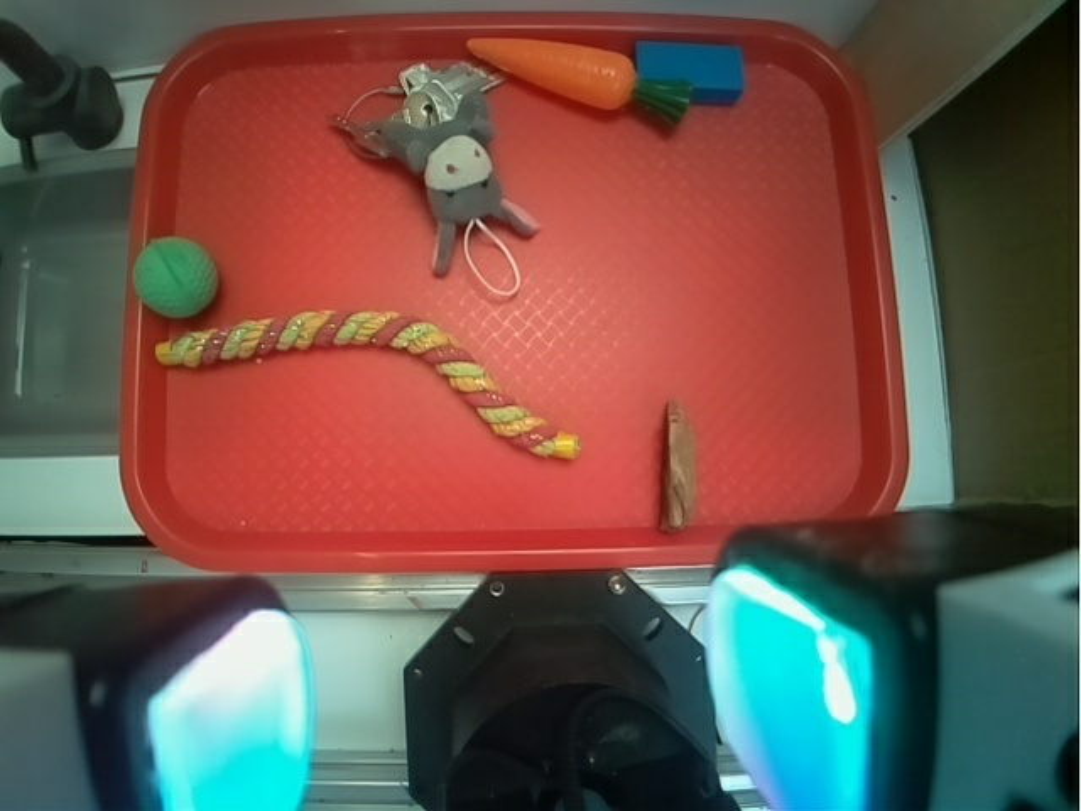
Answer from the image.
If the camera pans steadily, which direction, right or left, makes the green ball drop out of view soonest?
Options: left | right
right
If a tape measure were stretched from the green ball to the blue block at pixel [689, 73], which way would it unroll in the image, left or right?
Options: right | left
right
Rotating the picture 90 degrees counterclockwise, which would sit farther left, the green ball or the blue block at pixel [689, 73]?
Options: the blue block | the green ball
the blue block
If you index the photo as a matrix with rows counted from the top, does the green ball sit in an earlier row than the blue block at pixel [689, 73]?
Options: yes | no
no
